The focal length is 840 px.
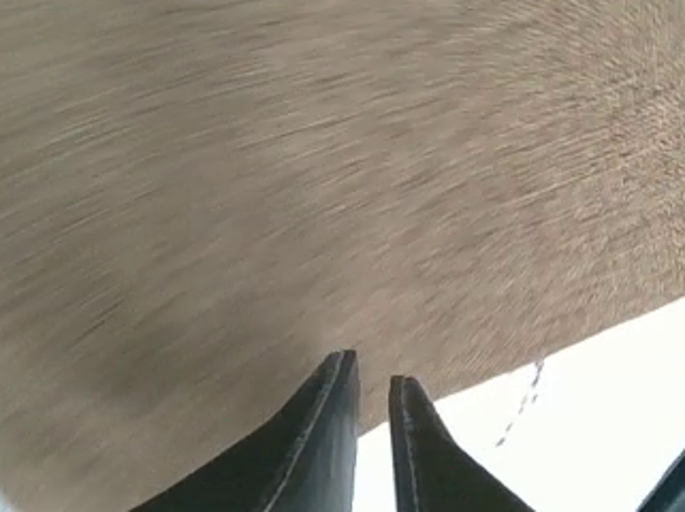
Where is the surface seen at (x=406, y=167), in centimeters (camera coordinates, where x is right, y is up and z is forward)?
(1.2, 1.7, 16.1)

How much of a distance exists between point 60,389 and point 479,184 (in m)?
0.093

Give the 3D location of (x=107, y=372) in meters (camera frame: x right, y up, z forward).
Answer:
(-0.046, -0.023, 0.168)

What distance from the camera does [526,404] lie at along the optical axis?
21.3cm

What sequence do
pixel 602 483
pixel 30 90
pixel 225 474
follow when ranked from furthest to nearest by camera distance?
pixel 602 483, pixel 30 90, pixel 225 474

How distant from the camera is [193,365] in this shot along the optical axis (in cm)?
17.2

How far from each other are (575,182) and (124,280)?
0.093 metres

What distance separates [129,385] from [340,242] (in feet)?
0.169

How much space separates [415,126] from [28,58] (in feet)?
0.219

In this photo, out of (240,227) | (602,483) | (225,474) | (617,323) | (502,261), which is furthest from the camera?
(602,483)

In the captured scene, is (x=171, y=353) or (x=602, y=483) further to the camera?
(x=602, y=483)

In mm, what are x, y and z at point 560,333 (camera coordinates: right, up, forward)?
(52, -19, 197)

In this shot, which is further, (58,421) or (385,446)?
(385,446)

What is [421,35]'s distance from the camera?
14.7 cm

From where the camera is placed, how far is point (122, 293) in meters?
0.161

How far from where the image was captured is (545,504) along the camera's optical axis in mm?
239

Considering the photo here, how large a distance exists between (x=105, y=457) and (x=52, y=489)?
0.014 m

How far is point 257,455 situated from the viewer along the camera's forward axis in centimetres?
10.2

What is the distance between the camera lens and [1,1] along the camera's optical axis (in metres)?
0.131

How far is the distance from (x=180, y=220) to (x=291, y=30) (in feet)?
0.133

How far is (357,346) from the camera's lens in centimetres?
17.9

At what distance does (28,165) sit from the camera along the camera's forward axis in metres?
0.145

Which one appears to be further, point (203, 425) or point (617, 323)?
point (617, 323)
